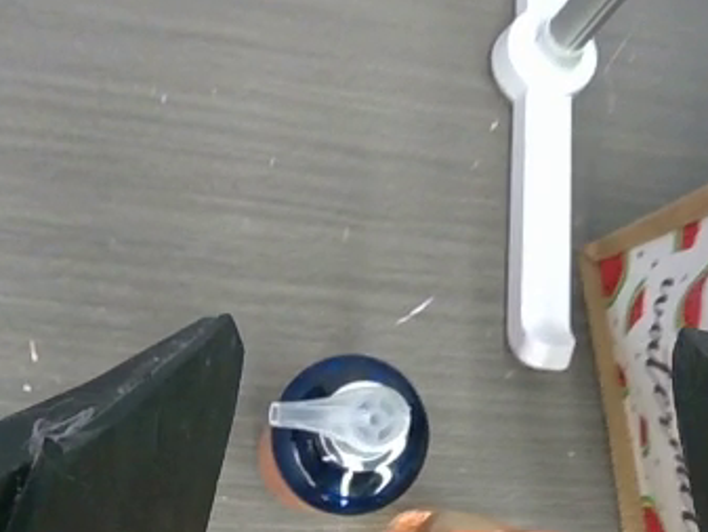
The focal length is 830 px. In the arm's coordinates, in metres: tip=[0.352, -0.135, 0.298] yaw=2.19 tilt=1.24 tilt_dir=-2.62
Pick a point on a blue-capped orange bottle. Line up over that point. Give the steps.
Blue-capped orange bottle: pixel (347, 427)
Spot straight below the gripper: (353, 423)
Error right in the picture ≈ -0.001 m
Error up in the picture ≈ -0.002 m
Picture right, in the arm's axes = (cos(yaw), sin(yaw)) = (cos(2.19), sin(2.19)) = (-0.580, 0.814)
Picture up, in the arm's axes = (-sin(yaw), cos(yaw)) = (-0.814, -0.580)
Move = error right × picture right + error up × picture up = -0.001 × (-0.580, 0.814) + (-0.002) × (-0.814, -0.580) = (0.002, 0.000) m
New position = tip + move = (0.352, -0.135) + (0.002, 0.000) = (0.354, -0.135) m
Distance to move = √(0.002² + 0.000²) = 0.002 m
Lined up before moving (within 0.02 m)? 0.002 < 0.02, so yes
